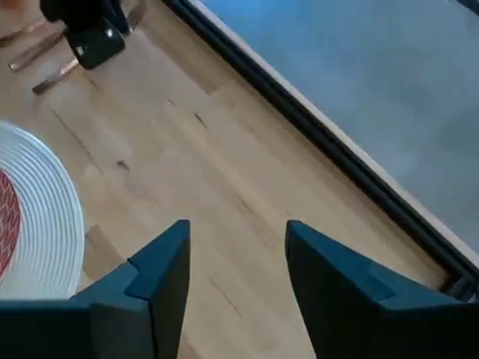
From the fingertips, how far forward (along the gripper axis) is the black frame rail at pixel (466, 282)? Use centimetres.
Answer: 20.6 centimetres
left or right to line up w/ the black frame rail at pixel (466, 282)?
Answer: right
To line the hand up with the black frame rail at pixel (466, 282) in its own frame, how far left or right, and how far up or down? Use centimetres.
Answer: 27.6 centimetres right, 18.1 centimetres down
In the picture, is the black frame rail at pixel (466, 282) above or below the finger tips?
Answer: below
